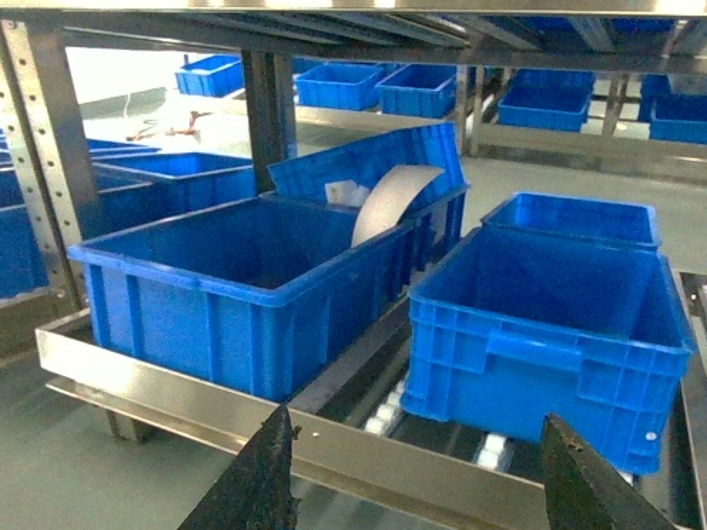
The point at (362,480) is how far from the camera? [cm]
66.9
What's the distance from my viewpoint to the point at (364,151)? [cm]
112.9
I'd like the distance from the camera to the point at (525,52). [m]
1.247
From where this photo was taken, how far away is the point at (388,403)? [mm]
757
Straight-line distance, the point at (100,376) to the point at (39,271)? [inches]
14.1
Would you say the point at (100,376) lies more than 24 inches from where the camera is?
Yes
